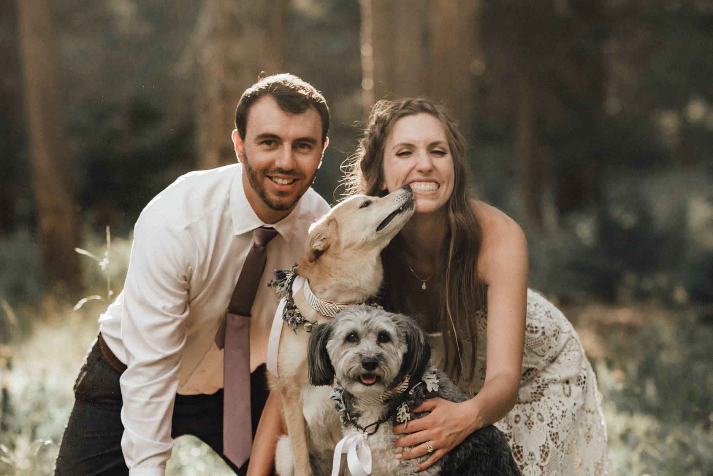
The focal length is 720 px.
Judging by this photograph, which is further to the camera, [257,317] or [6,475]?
[6,475]

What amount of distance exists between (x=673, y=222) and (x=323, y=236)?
12.1m

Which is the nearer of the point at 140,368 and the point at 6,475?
the point at 140,368

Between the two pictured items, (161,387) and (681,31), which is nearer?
(161,387)

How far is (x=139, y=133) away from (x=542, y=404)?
16938 mm

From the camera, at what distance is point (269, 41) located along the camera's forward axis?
6.44 m

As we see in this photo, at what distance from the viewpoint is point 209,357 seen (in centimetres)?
365

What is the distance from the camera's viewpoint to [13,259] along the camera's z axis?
16.0 m

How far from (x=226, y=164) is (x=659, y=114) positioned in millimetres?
27621

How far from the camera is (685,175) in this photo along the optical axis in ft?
103

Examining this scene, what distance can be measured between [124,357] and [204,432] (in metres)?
0.63

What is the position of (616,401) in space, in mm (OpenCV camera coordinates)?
(2227, 1400, 6016)

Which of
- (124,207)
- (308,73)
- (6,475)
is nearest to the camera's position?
(6,475)

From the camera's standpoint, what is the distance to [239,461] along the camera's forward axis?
3.41 m

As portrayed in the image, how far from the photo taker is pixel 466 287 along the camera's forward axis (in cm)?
330

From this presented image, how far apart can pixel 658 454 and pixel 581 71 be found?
12732mm

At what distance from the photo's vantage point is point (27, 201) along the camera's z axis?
23885mm

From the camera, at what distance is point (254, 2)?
254 inches

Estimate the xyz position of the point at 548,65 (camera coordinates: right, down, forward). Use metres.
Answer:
(4.27, -3.81, 15.97)

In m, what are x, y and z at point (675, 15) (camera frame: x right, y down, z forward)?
(7.14, -4.98, 16.04)

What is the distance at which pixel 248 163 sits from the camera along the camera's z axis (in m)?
3.23

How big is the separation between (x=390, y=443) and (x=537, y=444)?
45.0 inches

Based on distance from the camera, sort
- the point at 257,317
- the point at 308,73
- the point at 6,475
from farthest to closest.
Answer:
1. the point at 308,73
2. the point at 6,475
3. the point at 257,317
